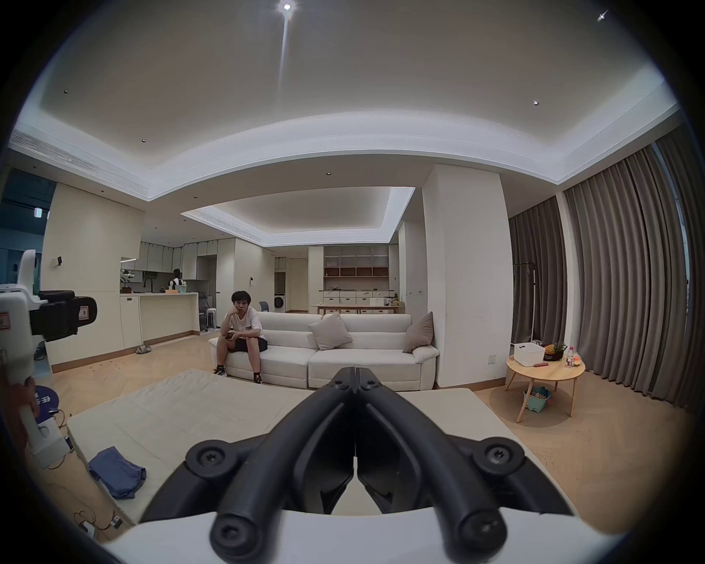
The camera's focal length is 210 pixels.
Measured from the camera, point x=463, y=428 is 69 centimeters away.
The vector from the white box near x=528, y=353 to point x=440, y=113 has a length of 234 centimeters.
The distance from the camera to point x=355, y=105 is 148 centimeters.
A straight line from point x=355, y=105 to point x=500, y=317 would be 248 centimeters long.
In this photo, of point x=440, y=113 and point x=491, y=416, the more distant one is point x=440, y=113.
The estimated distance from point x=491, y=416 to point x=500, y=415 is 96 centimeters.
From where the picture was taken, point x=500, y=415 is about 126 centimeters away.
